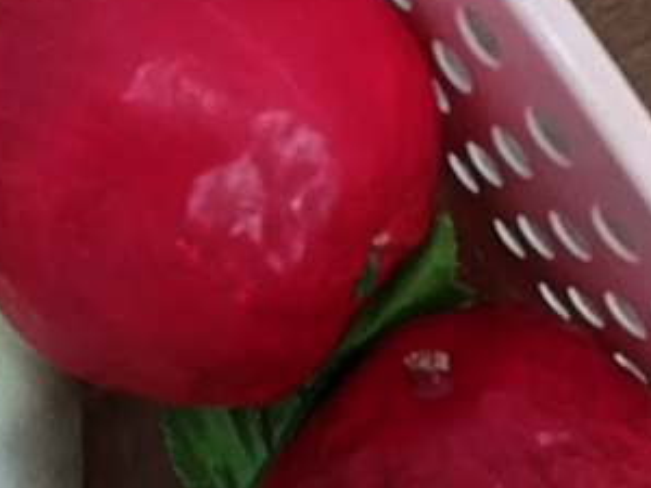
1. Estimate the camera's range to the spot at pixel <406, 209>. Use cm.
9.7 centimeters
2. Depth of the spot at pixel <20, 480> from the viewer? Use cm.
11.5 centimeters
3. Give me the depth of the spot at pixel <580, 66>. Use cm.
7.2 centimeters
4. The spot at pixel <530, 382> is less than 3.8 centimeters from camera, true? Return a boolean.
false
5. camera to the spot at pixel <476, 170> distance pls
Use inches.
4.7 inches
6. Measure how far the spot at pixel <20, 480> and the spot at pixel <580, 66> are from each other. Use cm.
10.8 centimeters
